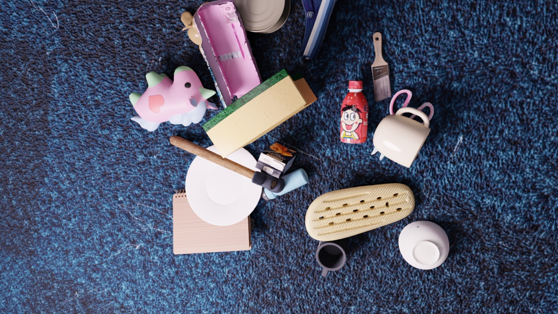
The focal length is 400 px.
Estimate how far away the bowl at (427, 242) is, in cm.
92.6
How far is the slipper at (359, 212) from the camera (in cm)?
94.1
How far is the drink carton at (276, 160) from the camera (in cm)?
93.2
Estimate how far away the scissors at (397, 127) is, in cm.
90.7
